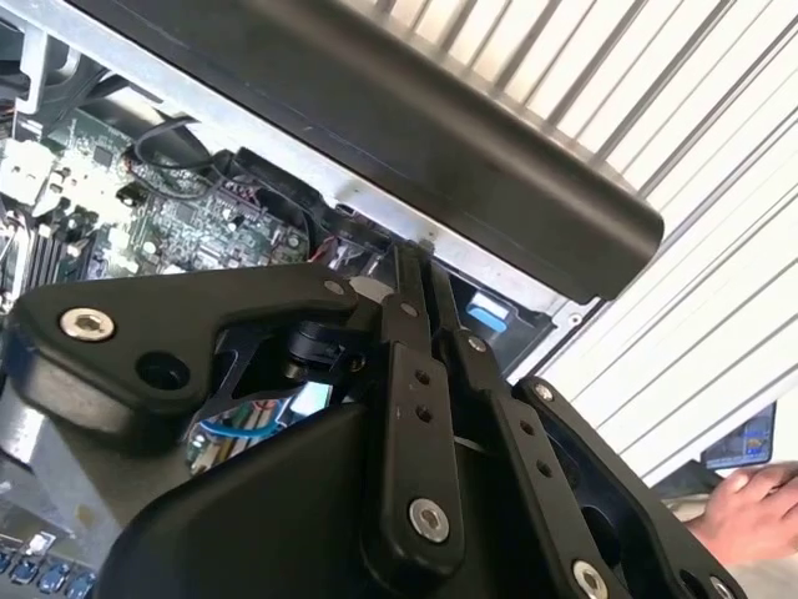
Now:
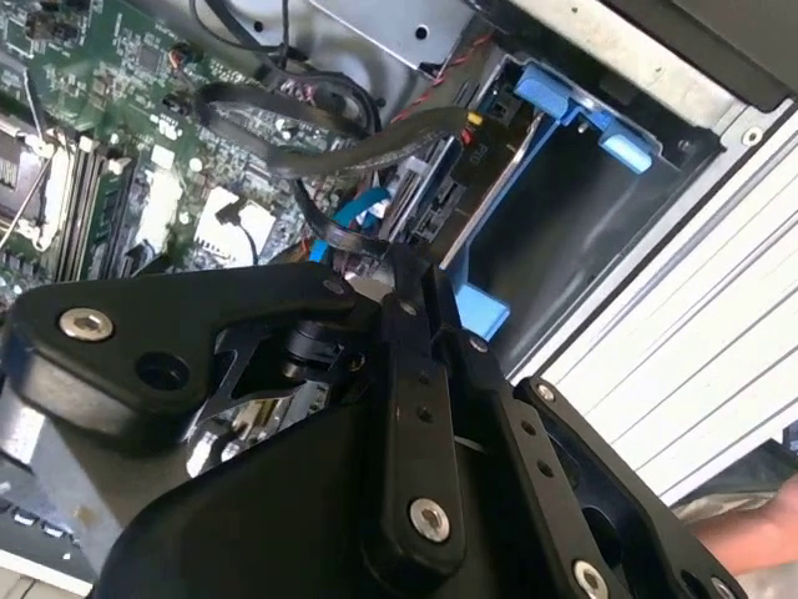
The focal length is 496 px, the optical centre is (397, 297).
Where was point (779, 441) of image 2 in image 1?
[698, 460]
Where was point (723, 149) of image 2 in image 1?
[555, 326]
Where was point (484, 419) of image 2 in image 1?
on the gripper
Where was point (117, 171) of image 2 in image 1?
[75, 254]
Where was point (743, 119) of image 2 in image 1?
[566, 307]
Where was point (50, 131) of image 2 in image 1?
[10, 213]
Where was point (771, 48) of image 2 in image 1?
[578, 265]
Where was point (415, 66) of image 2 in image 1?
[334, 206]
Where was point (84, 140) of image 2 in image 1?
[42, 227]
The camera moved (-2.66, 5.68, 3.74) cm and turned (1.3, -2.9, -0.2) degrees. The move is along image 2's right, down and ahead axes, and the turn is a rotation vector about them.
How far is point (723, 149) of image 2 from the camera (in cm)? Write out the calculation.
In image 1: (555, 326)
Lens distortion: small
With the camera's turn undone = (555, 326) rotated by (-1.3, 2.9, 0.2) degrees = (583, 339)
Disparity in y = 339 - 149 = 190 px
Pixels from centre = 339 - 297 = 42 px
Depth = (focal length * move down - pixels from centre * move ahead) / disparity = (496 * 5.68 - 42 * 3.74) / 190 = (2817.28 - 157.08) / 190 = 2660.2 / 190 = 14.0 cm
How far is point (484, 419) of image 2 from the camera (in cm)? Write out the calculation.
In image 1: it moves with the camera, so can't triangulate
Estimated depth ≈ 9.9 cm
